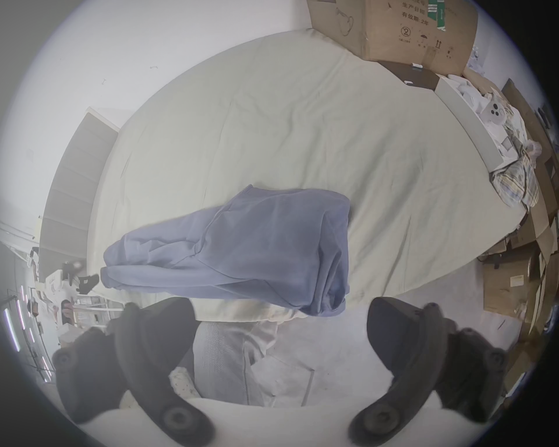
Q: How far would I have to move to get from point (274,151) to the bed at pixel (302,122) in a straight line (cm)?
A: 8.7
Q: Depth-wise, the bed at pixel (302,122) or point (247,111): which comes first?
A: bed at pixel (302,122)
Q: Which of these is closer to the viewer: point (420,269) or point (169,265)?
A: point (420,269)
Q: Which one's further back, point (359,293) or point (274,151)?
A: point (274,151)
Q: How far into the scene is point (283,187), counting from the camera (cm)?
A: 25.6
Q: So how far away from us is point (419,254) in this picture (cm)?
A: 18.3
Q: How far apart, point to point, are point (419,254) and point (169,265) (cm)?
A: 41.7
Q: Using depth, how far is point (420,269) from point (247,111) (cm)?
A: 45.3
